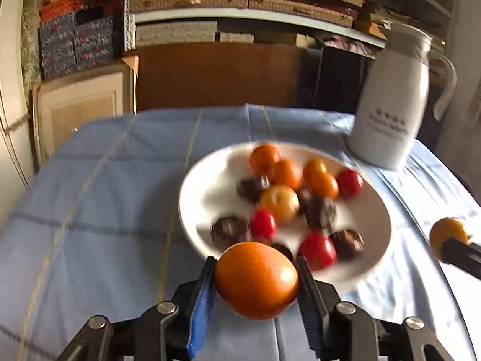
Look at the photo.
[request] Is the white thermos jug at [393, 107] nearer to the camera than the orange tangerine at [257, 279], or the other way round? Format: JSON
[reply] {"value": "orange tangerine"}
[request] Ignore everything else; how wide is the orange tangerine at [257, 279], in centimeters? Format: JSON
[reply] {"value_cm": 3.8}
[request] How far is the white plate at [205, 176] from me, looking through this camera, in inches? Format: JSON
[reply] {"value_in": 11.9}
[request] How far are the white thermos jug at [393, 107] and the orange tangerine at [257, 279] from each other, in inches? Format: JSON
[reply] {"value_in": 16.5}
